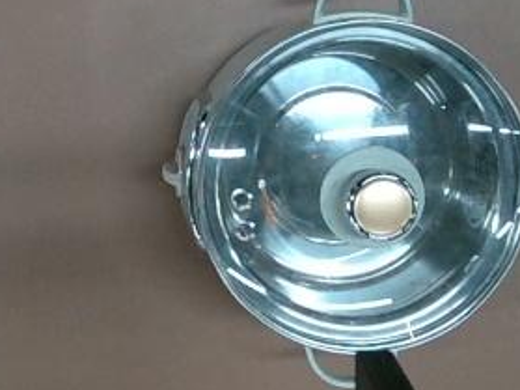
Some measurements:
The width across the pot at (349, 172) works out to 26cm.
From the viewpoint of this photo, the pot at (349, 172) is 47cm away.
